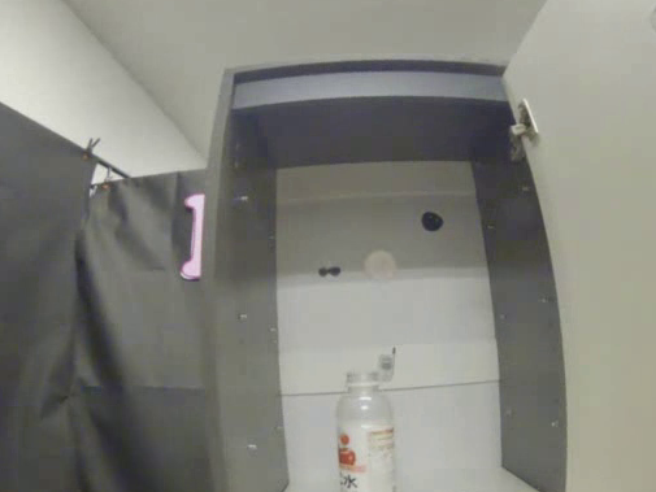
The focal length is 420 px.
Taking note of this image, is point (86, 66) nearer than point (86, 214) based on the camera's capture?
No

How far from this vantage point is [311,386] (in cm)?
70.9

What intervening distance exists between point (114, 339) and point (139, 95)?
2421 millimetres

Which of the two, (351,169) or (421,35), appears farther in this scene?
(421,35)

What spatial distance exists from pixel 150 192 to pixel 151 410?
0.958m

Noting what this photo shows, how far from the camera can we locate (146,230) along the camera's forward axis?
1461 millimetres

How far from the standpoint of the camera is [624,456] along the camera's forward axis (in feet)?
0.860

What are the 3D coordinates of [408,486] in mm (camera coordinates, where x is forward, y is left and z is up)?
(558, -131, -438)

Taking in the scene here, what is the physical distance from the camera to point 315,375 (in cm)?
71.7

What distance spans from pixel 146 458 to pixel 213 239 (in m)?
0.963

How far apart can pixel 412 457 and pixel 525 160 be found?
60.1 cm

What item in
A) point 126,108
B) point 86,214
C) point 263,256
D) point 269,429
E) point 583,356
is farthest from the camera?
point 126,108

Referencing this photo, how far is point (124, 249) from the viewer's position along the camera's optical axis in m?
1.403

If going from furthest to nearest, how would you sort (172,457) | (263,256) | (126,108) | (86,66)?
(126,108) → (86,66) → (172,457) → (263,256)

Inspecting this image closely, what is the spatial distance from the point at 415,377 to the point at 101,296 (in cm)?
110.5

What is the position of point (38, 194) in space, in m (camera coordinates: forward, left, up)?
(1.215, 1.015, 0.277)

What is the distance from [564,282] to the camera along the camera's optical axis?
0.432 metres

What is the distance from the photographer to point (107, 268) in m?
1.343

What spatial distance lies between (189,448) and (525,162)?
45.66 inches

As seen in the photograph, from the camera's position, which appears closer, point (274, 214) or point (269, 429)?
point (269, 429)

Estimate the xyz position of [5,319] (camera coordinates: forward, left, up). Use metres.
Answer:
(0.935, 0.947, -0.173)

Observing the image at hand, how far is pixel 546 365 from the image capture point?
18.85 inches

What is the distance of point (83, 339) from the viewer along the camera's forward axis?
1196mm
